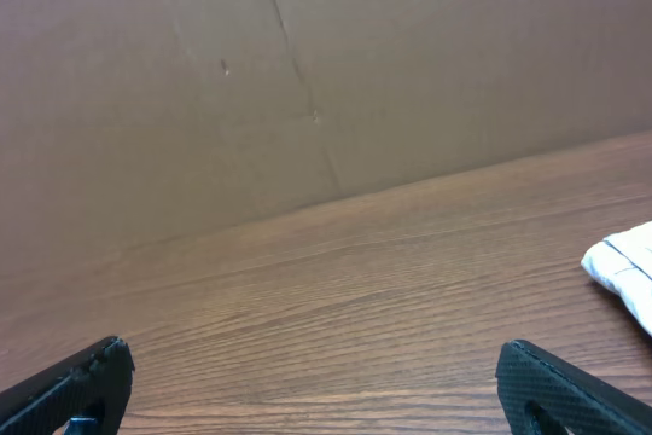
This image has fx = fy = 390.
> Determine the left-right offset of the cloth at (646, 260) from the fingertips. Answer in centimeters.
23.8 cm right to line up with the cloth at (646, 260).
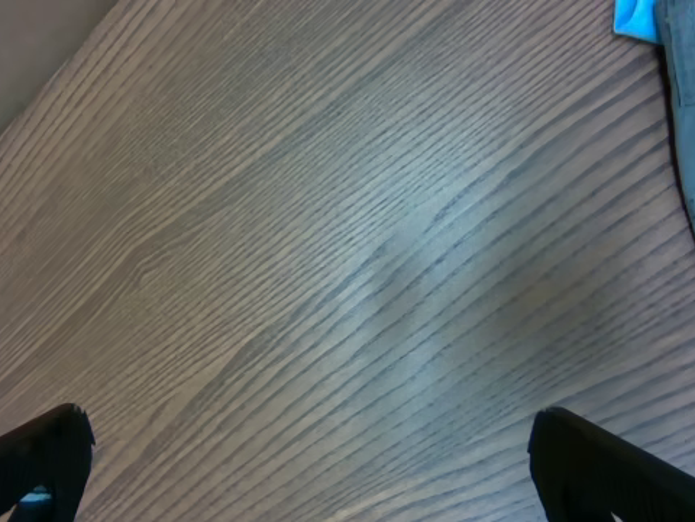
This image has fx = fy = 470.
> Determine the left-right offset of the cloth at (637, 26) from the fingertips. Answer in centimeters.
15.8 cm right to line up with the cloth at (637, 26).
